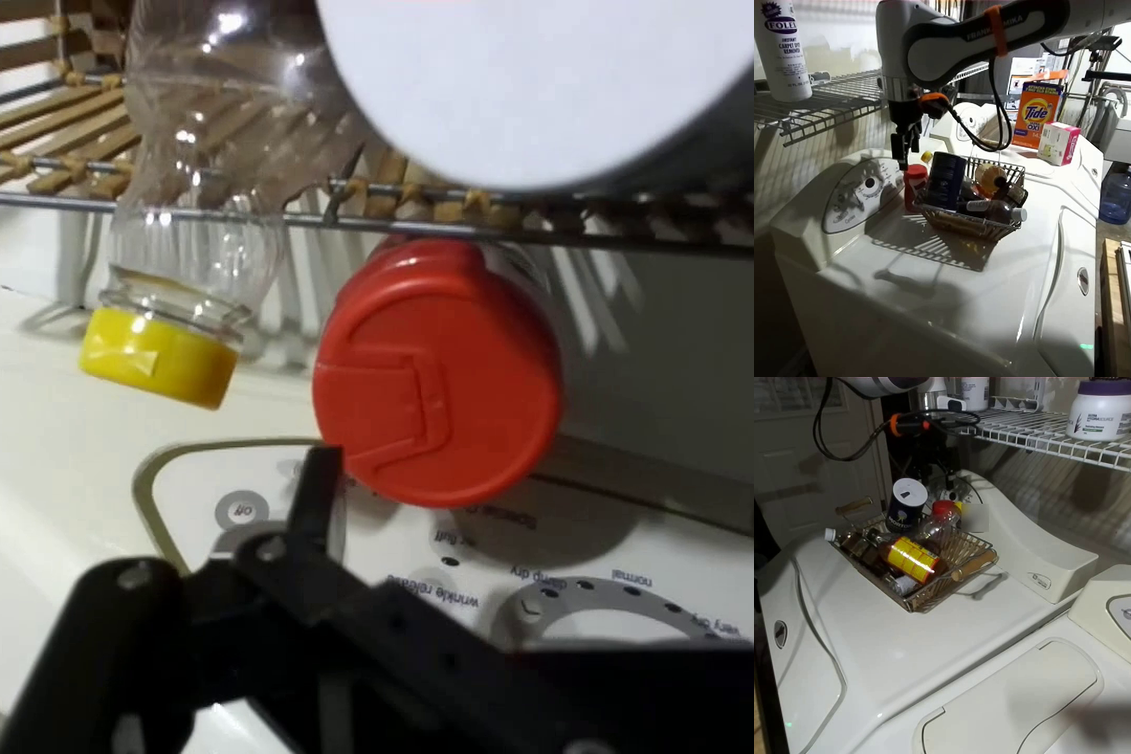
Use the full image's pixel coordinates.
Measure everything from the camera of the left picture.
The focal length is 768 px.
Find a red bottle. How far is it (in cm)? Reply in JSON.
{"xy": [440, 379], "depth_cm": 19.1}
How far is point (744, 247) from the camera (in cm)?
20.2
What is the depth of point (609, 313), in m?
0.309
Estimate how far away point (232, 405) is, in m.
0.300
